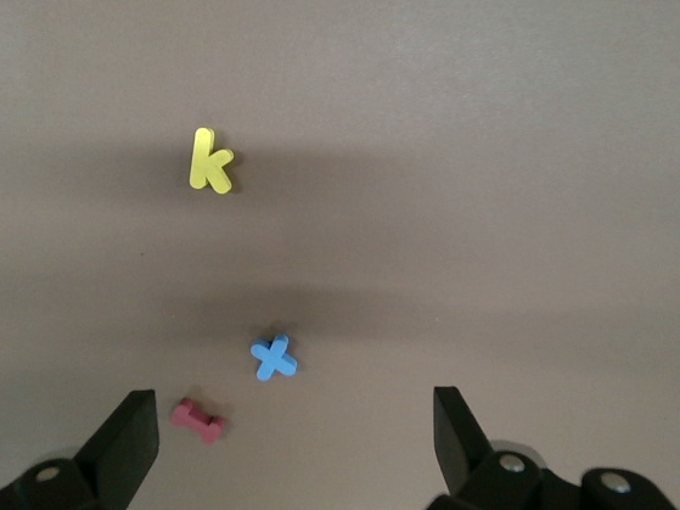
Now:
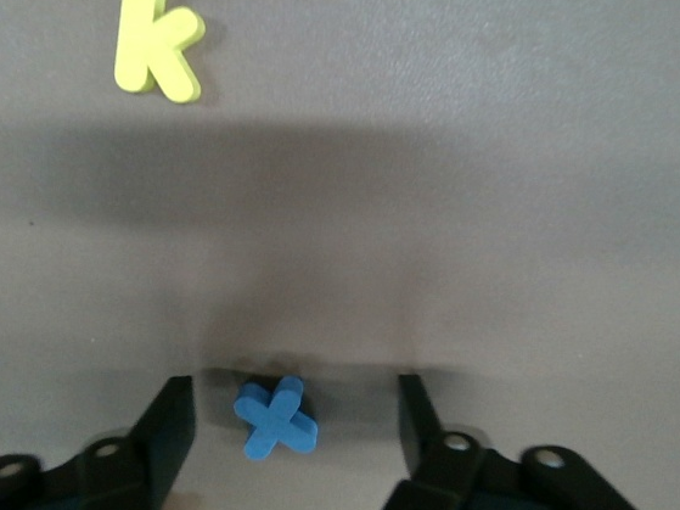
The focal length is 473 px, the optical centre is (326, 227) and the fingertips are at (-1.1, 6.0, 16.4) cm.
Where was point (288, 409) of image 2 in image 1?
[280, 351]
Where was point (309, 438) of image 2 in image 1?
[292, 367]
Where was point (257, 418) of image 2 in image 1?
[263, 356]
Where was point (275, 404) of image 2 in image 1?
[273, 348]
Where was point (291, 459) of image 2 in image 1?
[283, 379]
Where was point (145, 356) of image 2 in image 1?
[202, 321]
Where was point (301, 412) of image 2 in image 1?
[287, 353]
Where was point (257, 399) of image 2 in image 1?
[263, 345]
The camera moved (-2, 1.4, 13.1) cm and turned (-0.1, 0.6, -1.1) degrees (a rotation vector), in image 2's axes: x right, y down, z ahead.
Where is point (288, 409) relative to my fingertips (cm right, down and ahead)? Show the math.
Match in image 1: (280, 351)
Lens distortion: small
Without the rotation = (280, 351) rotated by (0.1, -0.6, 1.1) degrees = (273, 349)
Disparity in y = 349 - 409 = -60 px
Pixels from centre = 349 - 227 = 122 px
Depth = (focal length * move down - pixels from centre * move ahead) / disparity = (473 * 1.4 - 122 * 13.1) / (-60) = (662.2 - 1598.2) / (-60) = -936 / (-60) = 15.6 cm
Right of the camera = (x - centre x) * depth / focal length = (288 - 326) * 15.6 / 473 = -1.3 cm
Down from the camera = (y - centre y) * depth / focal length = (409 - 227) * 15.6 / 473 = 6.0 cm
From the fingertips = (right, down, depth) - fingertips = (-1.3, 6.0, 15.6) - (-1.1, 6.0, 16.4) = (-0.2, 0.0, -0.8) cm
Between the fingers? yes
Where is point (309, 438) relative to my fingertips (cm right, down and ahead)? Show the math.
Match in image 1: (292, 367)
Lens distortion: small
Without the rotation = (292, 367) rotated by (0.1, -0.6, 1.1) degrees = (284, 365)
Disparity in y = 365 - 438 = -73 px
Pixels from centre = 365 - 227 = 138 px
Depth = (focal length * move down - pixels from centre * move ahead) / disparity = (473 * 1.4 - 138 * 13.1) / (-73) = (662.2 - 1807.8) / (-73) = -1145.6 / (-73) = 15.7 cm
Right of the camera = (x - centre x) * depth / focal length = (309 - 326) * 15.7 / 473 = -0.6 cm
Down from the camera = (y - centre y) * depth / focal length = (438 - 227) * 15.7 / 473 = 7.0 cm
From the fingertips = (right, down, depth) - fingertips = (-0.6, 7.0, 15.7) - (-1.1, 6.0, 16.4) = (0.5, 1.0, -0.7) cm
Between the fingers? maybe
